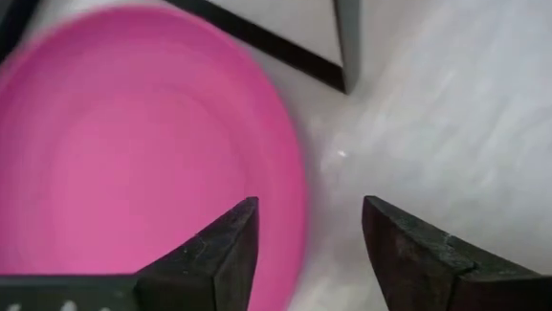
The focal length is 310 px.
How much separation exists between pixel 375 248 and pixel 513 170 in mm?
82

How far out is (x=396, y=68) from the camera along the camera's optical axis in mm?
144

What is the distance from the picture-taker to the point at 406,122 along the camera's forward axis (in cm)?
14.1

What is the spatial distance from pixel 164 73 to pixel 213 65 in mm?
31

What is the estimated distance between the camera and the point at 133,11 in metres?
0.168

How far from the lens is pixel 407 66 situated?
0.469ft

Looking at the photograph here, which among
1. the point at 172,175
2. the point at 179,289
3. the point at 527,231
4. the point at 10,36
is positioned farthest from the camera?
the point at 10,36

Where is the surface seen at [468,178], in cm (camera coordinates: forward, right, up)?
(13.2, 8.4, -1.0)

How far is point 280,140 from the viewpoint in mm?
150

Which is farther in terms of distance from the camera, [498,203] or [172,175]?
[172,175]

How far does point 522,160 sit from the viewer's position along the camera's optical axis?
127 mm

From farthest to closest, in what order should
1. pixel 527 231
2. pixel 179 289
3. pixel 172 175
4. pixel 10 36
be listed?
pixel 10 36 > pixel 172 175 > pixel 527 231 > pixel 179 289

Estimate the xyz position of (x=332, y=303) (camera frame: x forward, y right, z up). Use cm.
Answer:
(14.1, 2.6, -6.9)

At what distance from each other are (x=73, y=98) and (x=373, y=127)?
0.561 feet

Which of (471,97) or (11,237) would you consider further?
(11,237)

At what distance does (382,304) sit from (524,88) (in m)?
0.113

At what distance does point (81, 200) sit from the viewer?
181 millimetres

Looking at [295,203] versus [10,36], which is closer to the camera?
[295,203]

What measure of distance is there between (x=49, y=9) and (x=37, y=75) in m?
0.054

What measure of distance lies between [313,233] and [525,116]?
0.106m

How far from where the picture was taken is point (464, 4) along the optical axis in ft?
0.456

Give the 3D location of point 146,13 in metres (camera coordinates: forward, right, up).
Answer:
(0.168, -0.069, 0.076)

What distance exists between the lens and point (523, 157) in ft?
0.418
